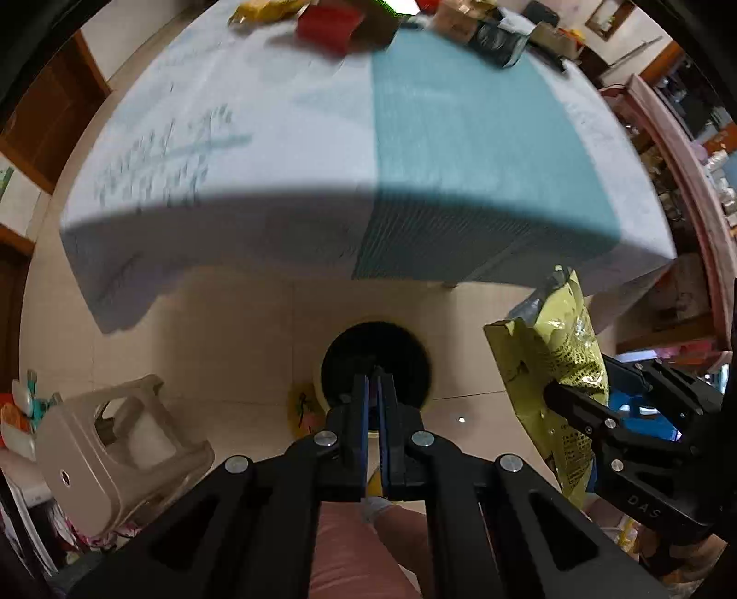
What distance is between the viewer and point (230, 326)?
0.74 meters

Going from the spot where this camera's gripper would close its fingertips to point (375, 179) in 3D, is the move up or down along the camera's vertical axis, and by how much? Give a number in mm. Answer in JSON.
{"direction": "up", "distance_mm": 106}

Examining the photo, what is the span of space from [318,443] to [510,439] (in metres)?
0.95

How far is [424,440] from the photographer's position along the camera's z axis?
77 millimetres

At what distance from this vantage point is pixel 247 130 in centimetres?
13.7

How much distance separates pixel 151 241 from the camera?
157 mm

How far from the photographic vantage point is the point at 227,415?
0.69m

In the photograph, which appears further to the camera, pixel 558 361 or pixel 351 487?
pixel 558 361

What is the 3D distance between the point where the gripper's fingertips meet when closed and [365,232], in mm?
97

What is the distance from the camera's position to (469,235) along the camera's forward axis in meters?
0.18

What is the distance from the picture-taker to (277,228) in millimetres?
163

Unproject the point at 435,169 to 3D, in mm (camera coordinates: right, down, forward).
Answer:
(40, -83, 148)

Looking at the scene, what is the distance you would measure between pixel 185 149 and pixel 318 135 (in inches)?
3.41

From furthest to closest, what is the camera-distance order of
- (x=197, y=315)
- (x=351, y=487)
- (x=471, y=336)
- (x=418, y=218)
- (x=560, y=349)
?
(x=471, y=336) > (x=197, y=315) > (x=418, y=218) > (x=560, y=349) > (x=351, y=487)

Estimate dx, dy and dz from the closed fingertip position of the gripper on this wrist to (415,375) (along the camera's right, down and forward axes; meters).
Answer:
(0.103, 0.101, 0.465)

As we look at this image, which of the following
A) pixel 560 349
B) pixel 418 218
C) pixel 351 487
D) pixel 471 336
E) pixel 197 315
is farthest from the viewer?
pixel 471 336

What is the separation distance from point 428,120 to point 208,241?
0.17m

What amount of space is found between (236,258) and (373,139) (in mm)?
137

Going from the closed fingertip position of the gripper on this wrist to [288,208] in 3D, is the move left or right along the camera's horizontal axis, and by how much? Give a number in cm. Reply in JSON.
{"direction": "left", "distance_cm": 4.3}

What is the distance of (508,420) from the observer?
799 millimetres

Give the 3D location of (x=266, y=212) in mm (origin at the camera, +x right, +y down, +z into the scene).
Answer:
(-57, -55, 144)

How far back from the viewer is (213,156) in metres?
0.13

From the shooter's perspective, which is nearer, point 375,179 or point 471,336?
point 375,179

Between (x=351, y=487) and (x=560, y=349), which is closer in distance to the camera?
(x=351, y=487)

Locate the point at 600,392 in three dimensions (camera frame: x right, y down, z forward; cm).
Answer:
(12.0, 4.2, 10.5)

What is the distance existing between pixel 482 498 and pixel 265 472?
0.06 metres

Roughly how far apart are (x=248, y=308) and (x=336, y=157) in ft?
2.28
